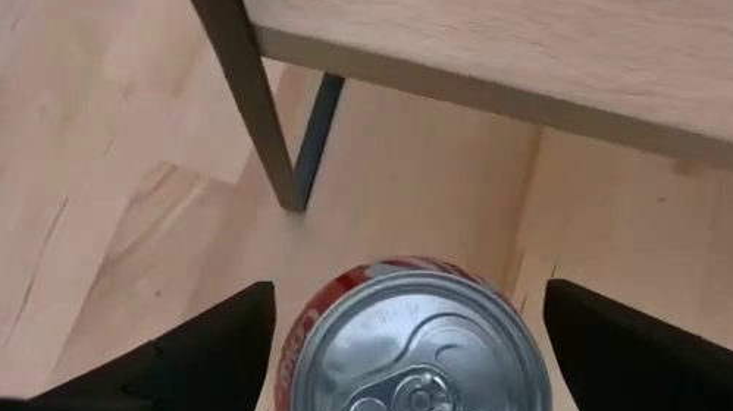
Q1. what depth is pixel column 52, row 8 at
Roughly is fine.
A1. Seen from the camera, pixel column 52, row 8 lies at a depth of 25 cm.

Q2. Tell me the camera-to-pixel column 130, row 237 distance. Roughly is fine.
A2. Relative to the camera, pixel column 130, row 237 sits at a depth of 22 cm.

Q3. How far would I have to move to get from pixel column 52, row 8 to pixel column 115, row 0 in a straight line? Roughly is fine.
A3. Measured in 3D, the distance from pixel column 52, row 8 to pixel column 115, row 0 is 3 cm.

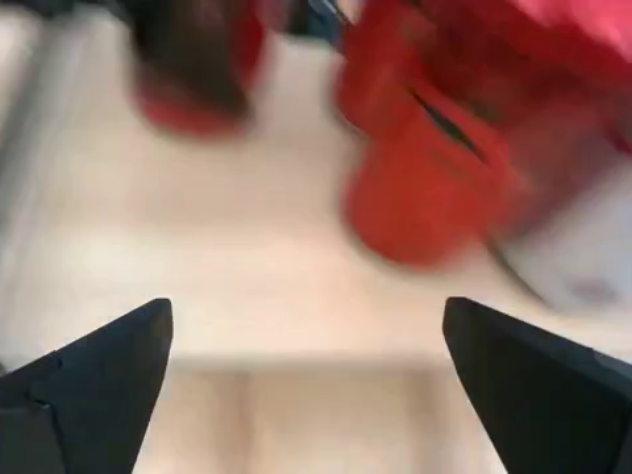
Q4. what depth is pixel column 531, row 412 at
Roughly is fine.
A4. Seen from the camera, pixel column 531, row 412 lies at a depth of 8 cm.

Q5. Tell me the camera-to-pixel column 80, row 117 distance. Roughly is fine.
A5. Relative to the camera, pixel column 80, row 117 sits at a depth of 18 cm.

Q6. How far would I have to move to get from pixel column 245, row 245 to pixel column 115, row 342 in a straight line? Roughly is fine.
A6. Measured in 3D, the distance from pixel column 245, row 245 to pixel column 115, row 342 is 9 cm.

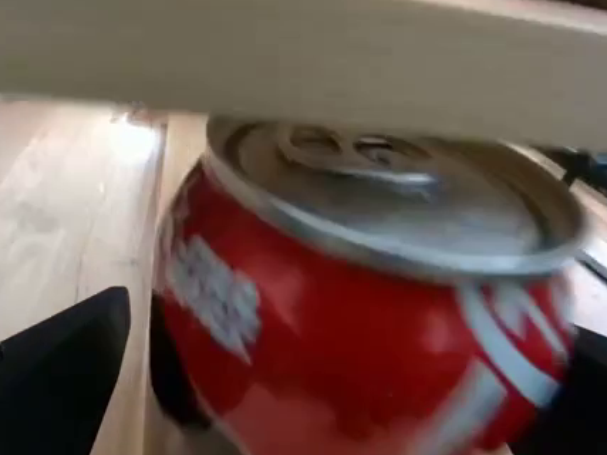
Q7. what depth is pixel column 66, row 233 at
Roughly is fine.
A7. Seen from the camera, pixel column 66, row 233 lies at a depth of 22 cm.

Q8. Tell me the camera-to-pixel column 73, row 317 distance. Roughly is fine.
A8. Relative to the camera, pixel column 73, row 317 sits at a depth of 8 cm.

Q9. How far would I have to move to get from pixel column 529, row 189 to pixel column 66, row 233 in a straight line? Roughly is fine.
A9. Measured in 3D, the distance from pixel column 529, row 189 to pixel column 66, row 233 is 21 cm.

